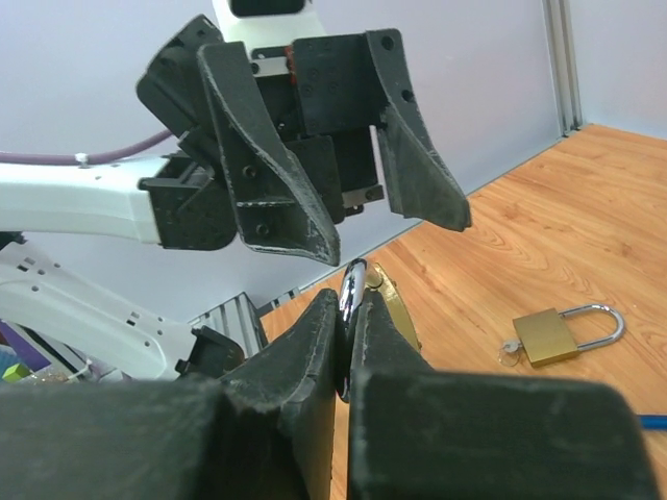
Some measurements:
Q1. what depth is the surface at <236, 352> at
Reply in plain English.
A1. The depth at the surface at <236, 352> is 51.1 cm.

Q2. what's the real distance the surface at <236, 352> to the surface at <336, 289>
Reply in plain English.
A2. The distance of the surface at <236, 352> from the surface at <336, 289> is about 26.1 cm.

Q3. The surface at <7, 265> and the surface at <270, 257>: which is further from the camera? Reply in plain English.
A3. Between the surface at <270, 257> and the surface at <7, 265>, the one that lies farther from the camera is the surface at <270, 257>.

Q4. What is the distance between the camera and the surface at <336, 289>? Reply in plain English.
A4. Looking through the camera, the surface at <336, 289> is about 74.1 cm away.

